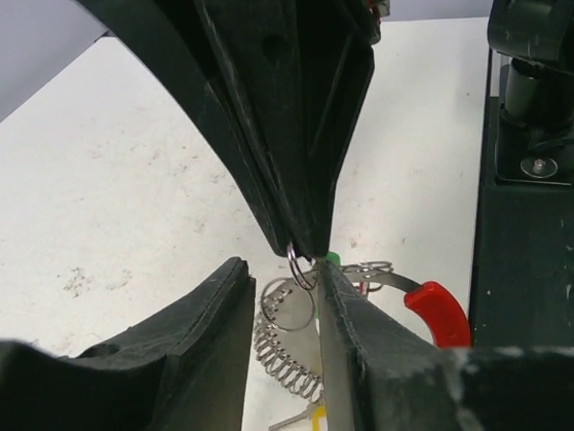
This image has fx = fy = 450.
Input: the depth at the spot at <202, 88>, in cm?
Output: 12.6 centimetres
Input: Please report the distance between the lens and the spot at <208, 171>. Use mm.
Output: 502 millimetres
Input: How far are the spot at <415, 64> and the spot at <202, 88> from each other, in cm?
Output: 50.3 centimetres
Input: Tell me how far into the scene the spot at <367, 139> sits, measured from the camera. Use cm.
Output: 48.1 centimetres
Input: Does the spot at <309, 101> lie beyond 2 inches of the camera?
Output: Yes
